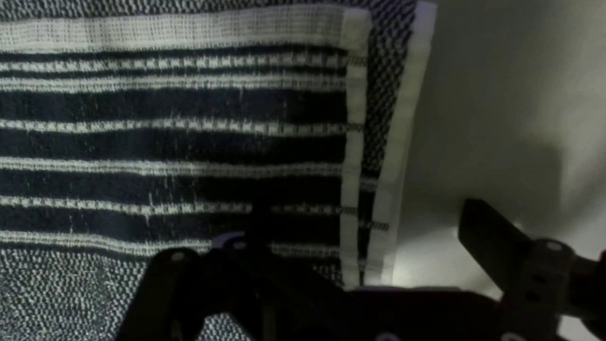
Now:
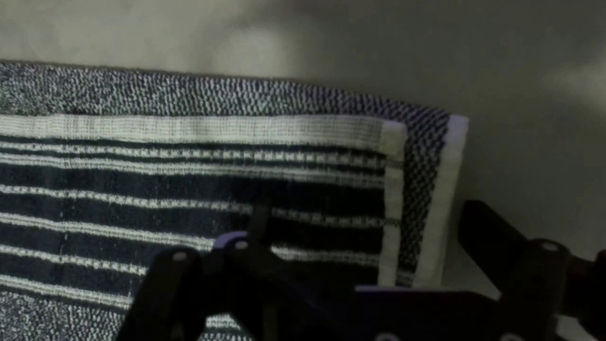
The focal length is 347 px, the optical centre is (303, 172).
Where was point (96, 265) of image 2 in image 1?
[25, 203]
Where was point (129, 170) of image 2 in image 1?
[44, 89]
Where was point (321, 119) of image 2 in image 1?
[272, 12]
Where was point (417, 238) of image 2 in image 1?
[381, 143]
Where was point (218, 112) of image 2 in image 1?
[146, 11]
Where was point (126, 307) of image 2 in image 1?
[69, 245]
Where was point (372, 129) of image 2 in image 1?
[332, 19]
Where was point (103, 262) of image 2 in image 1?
[33, 199]
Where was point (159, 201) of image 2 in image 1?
[88, 125]
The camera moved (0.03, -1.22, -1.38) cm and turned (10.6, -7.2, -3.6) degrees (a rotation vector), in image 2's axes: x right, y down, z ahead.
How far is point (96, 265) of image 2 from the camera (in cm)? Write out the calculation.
Same point in image 1: (25, 203)
Lens distortion: small
Without the rotation = (25, 203) rotated by (-10.6, 7.2, 3.6) degrees = (81, 248)
Disparity in y = 248 - 265 = -17 px
Pixels from centre = 248 - 172 = 76 px
Depth = (focal length · move down - pixels from centre · move ahead) / disparity = (347 · (-1.22) - 76 · (-1.38)) / (-17) = (-423.34 - (-104.88)) / (-17) = -318.46 / (-17) = 18.7 cm
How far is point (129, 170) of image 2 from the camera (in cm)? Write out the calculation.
Same point in image 1: (44, 89)
Lens distortion: small
Without the rotation = (44, 89) rotated by (-10.6, 7.2, 3.6) degrees = (115, 145)
Disparity in y = 145 - 170 = -25 px
Pixels from centre = 145 - 172 = -27 px
Depth = (focal length · move down - pixels from centre · move ahead) / disparity = (347 · (-1.22) - (-27) · (-1.38)) / (-25) = (-423.34 - 37.26) / (-25) = -460.6 / (-25) = 18.4 cm
